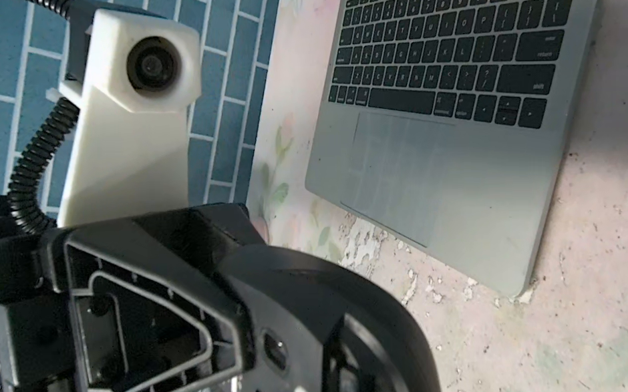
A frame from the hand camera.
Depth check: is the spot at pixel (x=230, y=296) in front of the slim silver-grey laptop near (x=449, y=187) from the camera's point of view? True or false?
true
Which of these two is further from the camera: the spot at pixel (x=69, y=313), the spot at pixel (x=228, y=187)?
the spot at pixel (x=228, y=187)
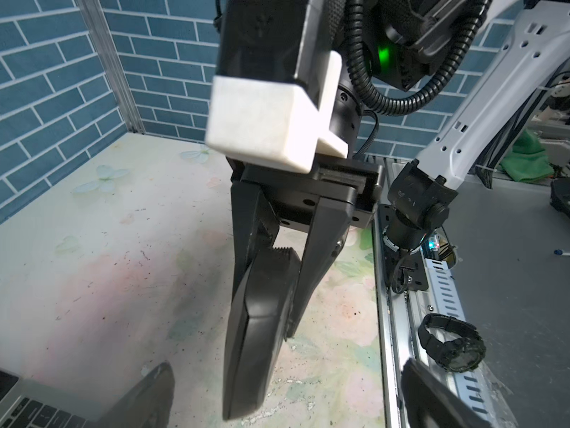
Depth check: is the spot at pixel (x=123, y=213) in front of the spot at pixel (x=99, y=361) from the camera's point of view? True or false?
false
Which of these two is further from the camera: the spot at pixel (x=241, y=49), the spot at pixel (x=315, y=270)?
the spot at pixel (x=315, y=270)
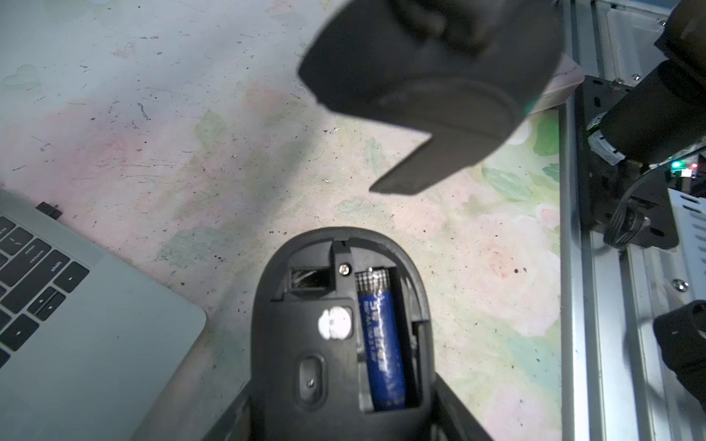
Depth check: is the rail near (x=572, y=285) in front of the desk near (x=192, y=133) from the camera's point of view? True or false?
true
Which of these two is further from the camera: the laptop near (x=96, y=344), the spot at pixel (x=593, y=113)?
the spot at pixel (x=593, y=113)
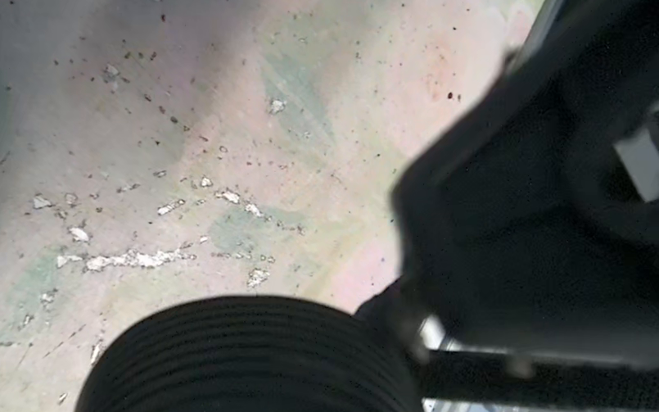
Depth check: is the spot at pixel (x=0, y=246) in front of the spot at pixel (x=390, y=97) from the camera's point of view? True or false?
true
